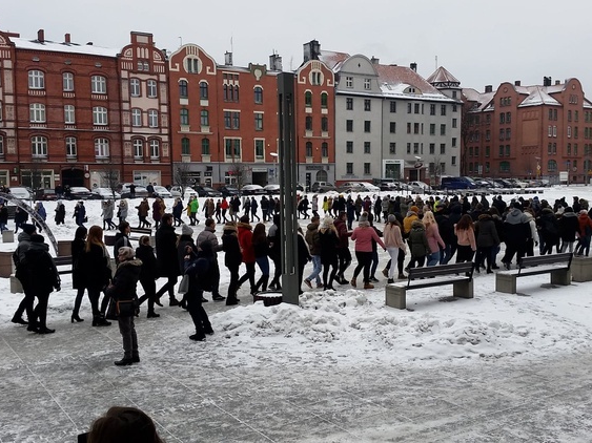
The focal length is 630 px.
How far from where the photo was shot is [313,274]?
1396 cm

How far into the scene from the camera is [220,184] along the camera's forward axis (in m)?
64.1

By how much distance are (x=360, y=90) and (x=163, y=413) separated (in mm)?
69211

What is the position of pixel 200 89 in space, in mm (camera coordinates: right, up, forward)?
(-9436, 13028, 62254)

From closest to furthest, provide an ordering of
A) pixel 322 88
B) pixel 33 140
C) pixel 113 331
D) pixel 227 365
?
pixel 227 365 → pixel 113 331 → pixel 33 140 → pixel 322 88

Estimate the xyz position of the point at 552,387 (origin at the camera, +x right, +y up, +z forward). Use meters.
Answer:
(3.13, -2.03, 7.57)

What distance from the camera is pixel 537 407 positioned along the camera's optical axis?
22.7 ft

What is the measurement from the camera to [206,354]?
905 centimetres

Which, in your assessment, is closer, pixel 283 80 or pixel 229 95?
pixel 283 80

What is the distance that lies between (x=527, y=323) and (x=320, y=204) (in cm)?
3173

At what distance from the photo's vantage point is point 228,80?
63713mm

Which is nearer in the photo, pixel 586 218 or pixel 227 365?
pixel 227 365

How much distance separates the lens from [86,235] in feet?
37.4

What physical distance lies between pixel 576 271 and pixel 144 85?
5157cm

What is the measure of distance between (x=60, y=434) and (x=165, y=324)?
4549 mm

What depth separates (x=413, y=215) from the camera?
16.1 m

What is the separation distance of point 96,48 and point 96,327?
174 ft

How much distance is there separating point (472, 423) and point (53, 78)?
2201 inches

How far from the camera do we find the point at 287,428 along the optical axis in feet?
21.0

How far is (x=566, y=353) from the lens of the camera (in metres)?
9.05

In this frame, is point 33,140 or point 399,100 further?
point 399,100

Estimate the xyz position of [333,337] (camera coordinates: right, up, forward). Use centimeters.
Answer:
(58, -179, 967)

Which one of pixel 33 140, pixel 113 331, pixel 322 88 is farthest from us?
pixel 322 88
